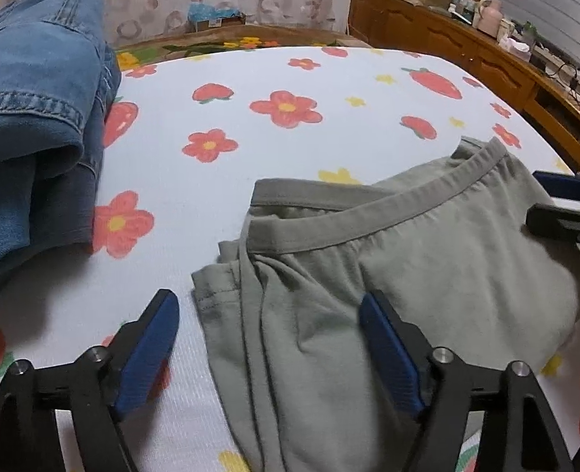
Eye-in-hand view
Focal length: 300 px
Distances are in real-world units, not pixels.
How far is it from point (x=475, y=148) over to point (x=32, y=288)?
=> around 281 mm
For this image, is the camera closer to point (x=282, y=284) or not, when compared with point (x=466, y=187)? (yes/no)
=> yes
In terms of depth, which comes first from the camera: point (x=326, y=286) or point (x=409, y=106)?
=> point (x=326, y=286)
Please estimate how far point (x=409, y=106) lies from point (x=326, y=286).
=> around 216 mm
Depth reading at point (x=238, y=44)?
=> around 961 mm
